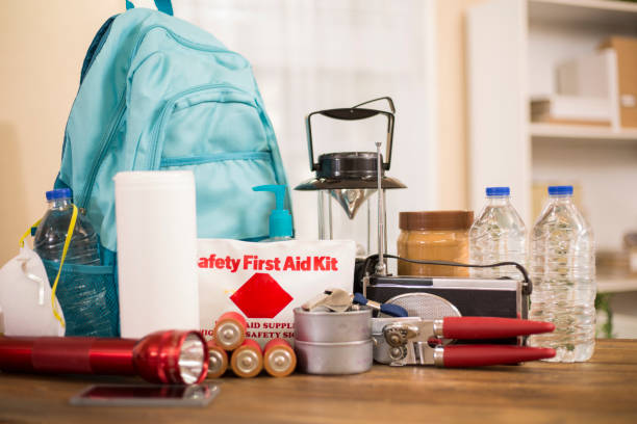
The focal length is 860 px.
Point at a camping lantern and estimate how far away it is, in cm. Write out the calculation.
Position in the image: (353, 184)
Edges: (351, 107), (357, 257)
Span in pixels = sqrt((357 - 351)^2 + (257 - 107)^2) = 150 px
Physical span ≈ 18.7 cm
Distance from the camera = focal length * physical span / span in pixels = 860 * 18.7 / 150 = 107.2 cm
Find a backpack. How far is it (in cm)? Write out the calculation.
Position in the image: (170, 125)
Edges: (86, 54), (270, 210)
Span in pixels = sqrt((270 - 86)^2 + (210 - 54)^2) = 241 px
Physical span ≈ 31.0 cm
Distance from the camera = focal length * physical span / span in pixels = 860 * 31.0 / 241 = 110.6 cm
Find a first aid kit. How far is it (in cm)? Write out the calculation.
Position in the image: (266, 281)
Edges: (200, 295), (352, 264)
Span in pixels = sqrt((352 - 200)^2 + (295 - 264)^2) = 155 px
Physical span ≈ 18.2 cm
Distance from the camera = focal length * physical span / span in pixels = 860 * 18.2 / 155 = 101.0 cm
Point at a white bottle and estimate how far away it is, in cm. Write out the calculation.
Position in the image: (564, 277)
Edges: (558, 186), (568, 361)
Span in pixels = sqrt((568 - 558)^2 + (361 - 186)^2) = 175 px
Physical span ≈ 21.8 cm
Distance from the camera = focal length * physical span / span in pixels = 860 * 21.8 / 175 = 107.1 cm
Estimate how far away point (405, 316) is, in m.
0.981
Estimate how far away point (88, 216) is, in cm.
109.6
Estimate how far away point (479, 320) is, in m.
0.952
